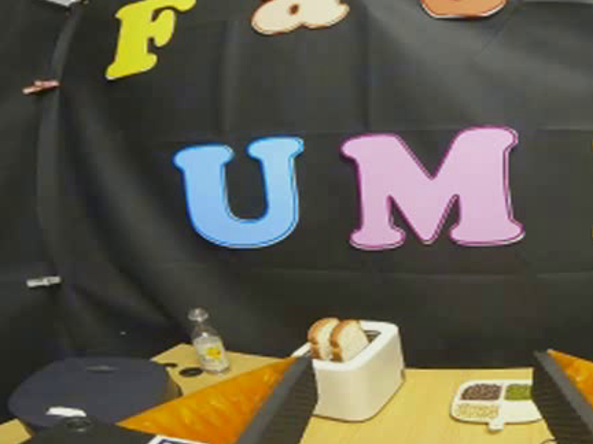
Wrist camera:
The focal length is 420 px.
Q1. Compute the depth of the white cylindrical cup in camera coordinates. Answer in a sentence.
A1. I don't see the white cylindrical cup anywhere in the frame.

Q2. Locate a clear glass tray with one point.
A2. I can't find the clear glass tray in this picture.

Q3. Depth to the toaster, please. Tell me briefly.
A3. Roughly 58.0 cm from the viewpoint.

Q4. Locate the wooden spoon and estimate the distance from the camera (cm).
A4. I don't see the wooden spoon anywhere in the frame.

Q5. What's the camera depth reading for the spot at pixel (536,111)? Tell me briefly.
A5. Depth: 67.1 cm.

